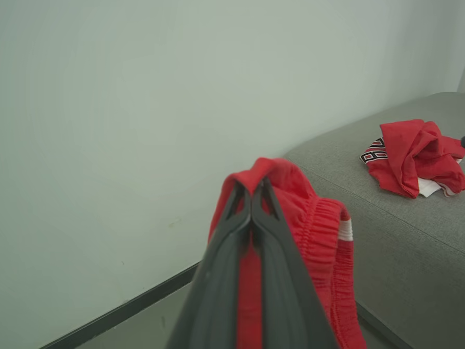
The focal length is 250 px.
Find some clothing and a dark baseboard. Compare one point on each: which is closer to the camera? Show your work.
Clothing: at (412, 154), depth ≈ 42.6 cm
Dark baseboard: at (132, 306), depth ≈ 60.0 cm
Comparison: 42.6 < 60.0
Answer: clothing
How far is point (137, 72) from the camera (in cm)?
41.8
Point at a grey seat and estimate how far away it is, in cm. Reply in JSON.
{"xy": [461, 256], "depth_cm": 36.8}
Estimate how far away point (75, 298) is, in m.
0.508
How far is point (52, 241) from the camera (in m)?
0.438
